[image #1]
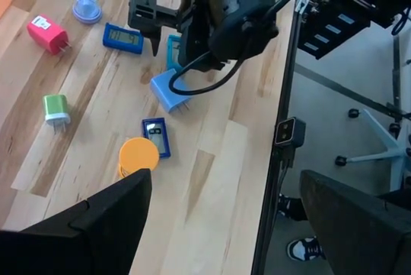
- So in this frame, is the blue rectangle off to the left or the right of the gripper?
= left
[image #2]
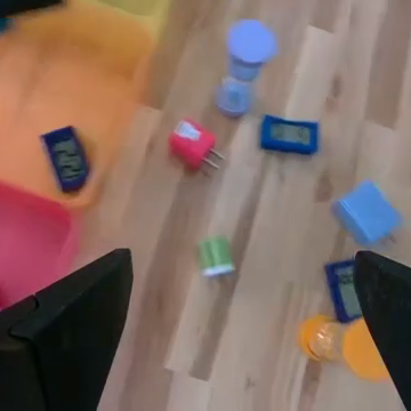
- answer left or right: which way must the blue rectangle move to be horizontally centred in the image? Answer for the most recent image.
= left
